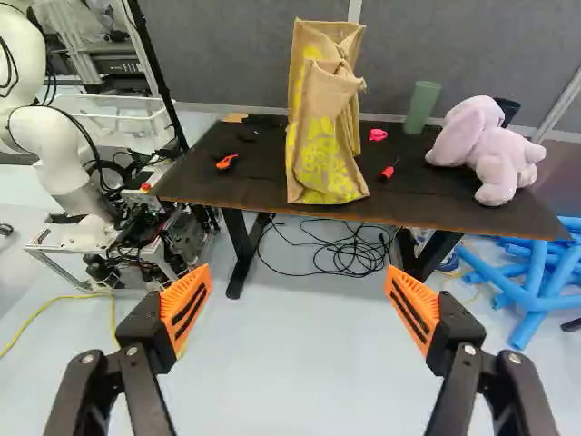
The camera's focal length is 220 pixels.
### Given the green cup at (422, 106) and the spot at (101, 71), return the one closer to the camera.
green cup at (422, 106)

### Where in the image can you see a dark tabletop?
(222, 185)

### Can the camera see the pink plush rabbit right now?
Yes

